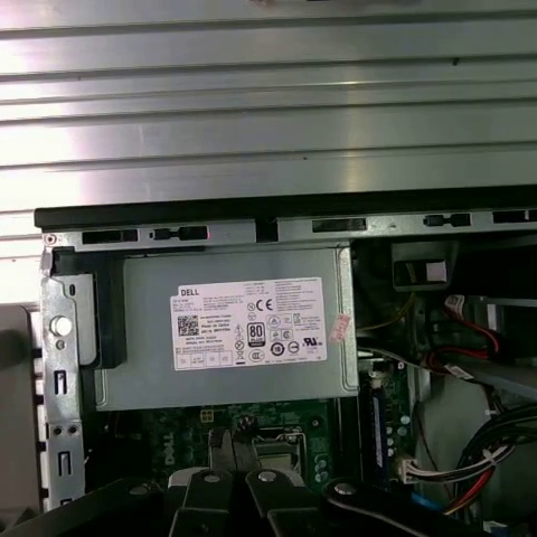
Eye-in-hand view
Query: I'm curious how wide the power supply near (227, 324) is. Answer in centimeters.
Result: It measures about 7.7 cm.
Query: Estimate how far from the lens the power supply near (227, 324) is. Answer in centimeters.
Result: Looks like 22.3 cm.
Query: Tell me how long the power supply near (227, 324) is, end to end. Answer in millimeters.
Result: around 107 mm
